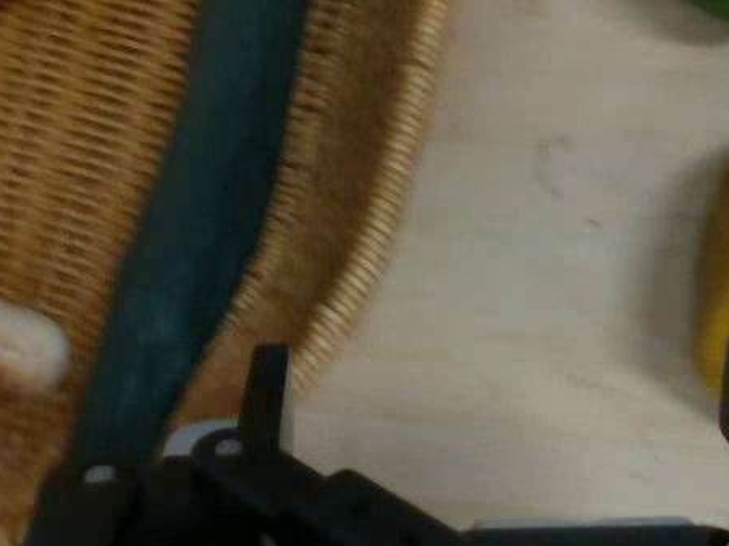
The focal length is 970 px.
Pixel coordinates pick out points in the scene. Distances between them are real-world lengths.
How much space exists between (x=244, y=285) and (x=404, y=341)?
58 mm

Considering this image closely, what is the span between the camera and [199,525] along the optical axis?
0.133 m

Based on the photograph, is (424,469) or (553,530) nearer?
(553,530)

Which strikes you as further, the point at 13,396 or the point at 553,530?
the point at 13,396

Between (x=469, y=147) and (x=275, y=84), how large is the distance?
7.0cm

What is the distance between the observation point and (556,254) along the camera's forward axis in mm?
324

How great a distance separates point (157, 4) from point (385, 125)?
0.132 m

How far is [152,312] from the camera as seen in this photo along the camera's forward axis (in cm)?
30.5

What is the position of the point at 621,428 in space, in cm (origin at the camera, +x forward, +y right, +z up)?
(30.9, 8.0, -4.9)

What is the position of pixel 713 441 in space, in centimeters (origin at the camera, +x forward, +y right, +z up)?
(30.5, 10.7, -5.2)

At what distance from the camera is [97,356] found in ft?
1.018

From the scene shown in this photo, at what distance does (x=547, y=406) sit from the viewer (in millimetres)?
314

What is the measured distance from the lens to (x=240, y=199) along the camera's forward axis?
12.49 inches

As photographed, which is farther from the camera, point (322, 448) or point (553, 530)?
point (322, 448)

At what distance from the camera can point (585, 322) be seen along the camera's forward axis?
0.318 meters

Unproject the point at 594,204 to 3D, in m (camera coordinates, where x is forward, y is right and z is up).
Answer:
(0.326, 0.076, 0.023)

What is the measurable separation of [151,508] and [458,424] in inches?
7.58

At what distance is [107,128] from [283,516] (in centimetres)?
26.6

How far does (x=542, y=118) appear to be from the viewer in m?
0.335

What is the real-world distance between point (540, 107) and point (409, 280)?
0.075 metres

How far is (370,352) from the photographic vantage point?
0.325m
